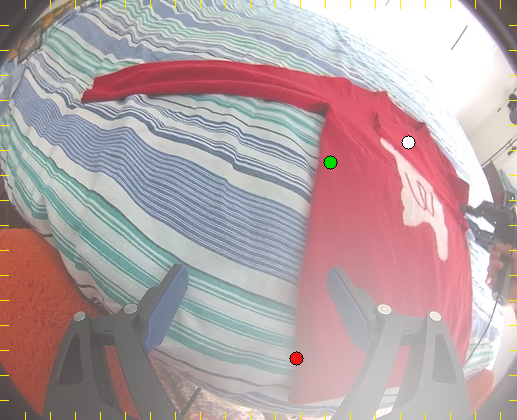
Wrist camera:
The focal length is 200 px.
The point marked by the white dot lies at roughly 10.1 in from the camera.
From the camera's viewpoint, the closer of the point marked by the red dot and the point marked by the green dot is the point marked by the red dot.
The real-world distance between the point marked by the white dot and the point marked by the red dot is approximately 14.0 in.
